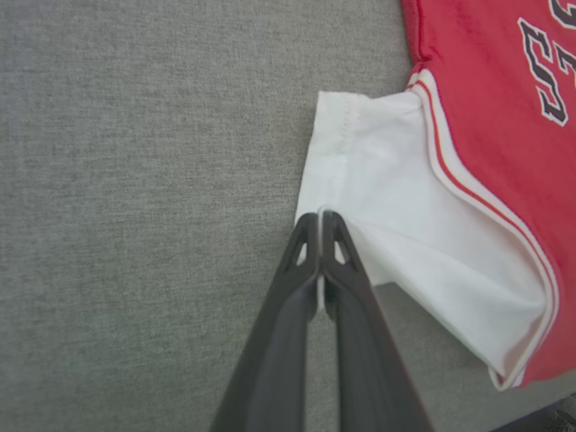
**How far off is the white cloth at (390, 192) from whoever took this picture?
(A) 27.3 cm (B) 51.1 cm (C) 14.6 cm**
C

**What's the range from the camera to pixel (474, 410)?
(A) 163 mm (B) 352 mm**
A

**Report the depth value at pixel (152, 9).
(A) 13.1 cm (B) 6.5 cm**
A

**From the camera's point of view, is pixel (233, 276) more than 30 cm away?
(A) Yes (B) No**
B

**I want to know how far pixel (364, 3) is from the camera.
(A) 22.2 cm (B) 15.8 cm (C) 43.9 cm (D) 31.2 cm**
B

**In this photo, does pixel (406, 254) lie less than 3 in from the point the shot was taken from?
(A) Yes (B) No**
B

